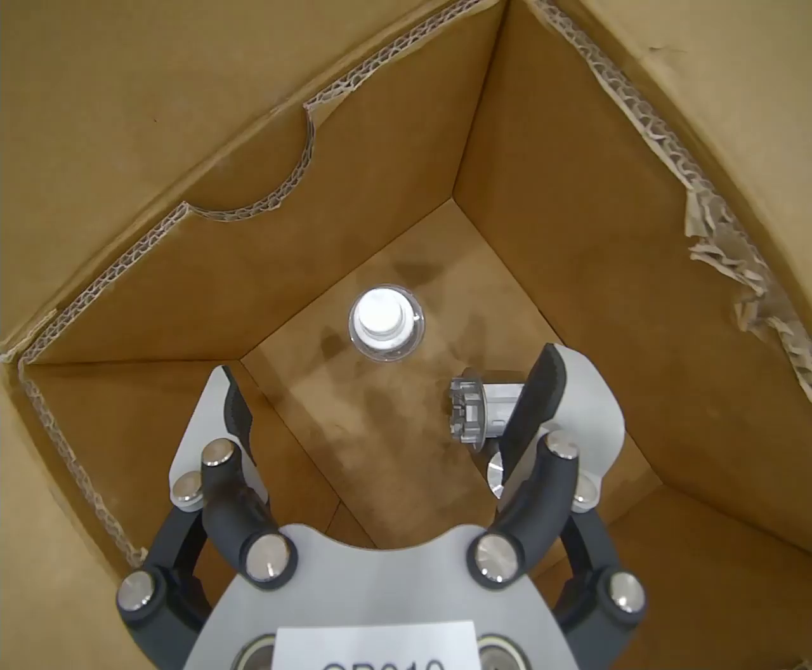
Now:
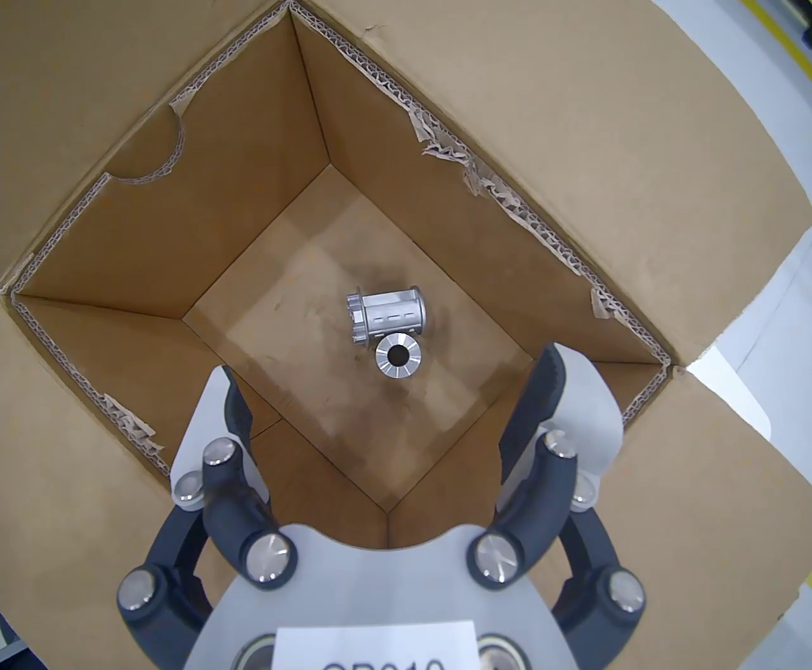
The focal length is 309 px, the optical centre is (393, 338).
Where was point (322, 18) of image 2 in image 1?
[571, 13]
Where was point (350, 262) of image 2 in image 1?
[455, 324]
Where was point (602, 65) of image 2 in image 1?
out of view
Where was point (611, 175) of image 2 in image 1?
out of view
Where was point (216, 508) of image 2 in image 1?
on the gripper
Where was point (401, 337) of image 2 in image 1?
hidden
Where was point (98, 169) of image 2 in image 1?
[173, 195]
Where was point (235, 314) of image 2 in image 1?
[304, 365]
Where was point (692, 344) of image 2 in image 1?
out of view
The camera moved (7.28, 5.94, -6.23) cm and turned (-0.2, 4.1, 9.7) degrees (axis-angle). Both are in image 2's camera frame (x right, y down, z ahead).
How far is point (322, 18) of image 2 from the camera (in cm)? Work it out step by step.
Match in image 1: (571, 13)
Lens distortion: too large to triangulate
Estimated depth ≈ 15.3 cm
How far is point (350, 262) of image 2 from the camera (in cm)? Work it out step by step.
Match in image 1: (455, 324)
Lens distortion: small
Corrected for the turn = (455, 324) rotated by (0.2, -4.1, -9.7) degrees = (429, 315)
Parallax in x = 429 − 350 = 79 px
Pixels from centre = 429 − 393 = 36 px
Depth = (focal length × move right − pixels from centre × move ahead) ÷ parallax = (309 × 7.28 − 36 × (-6.23)) ÷ 79 = (2249.52 − (-224.28)) ÷ 79 = 2473.8 ÷ 79 = 31.3 cm
